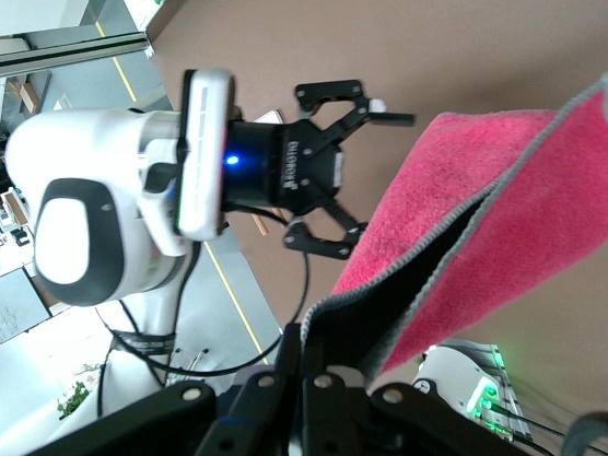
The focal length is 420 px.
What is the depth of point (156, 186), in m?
0.345
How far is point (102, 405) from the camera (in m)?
0.480
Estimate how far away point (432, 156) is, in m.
0.208
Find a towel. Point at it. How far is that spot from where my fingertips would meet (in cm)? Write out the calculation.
Where the fingertips would meet: at (308, 349), depth: about 16.4 cm
Towel: at (502, 198), depth: about 18.4 cm
Ahead = object depth - fingertip depth = 18.4 - 16.4 = 2.0 cm
Right of the fingertips: about 8.3 cm
Down from the fingertips: about -5.8 cm
Straight-line distance = sqrt(ahead^2 + right^2 + down^2) = sqrt(2.0^2 + 8.3^2 + (-5.8)^2) = 10.3 cm
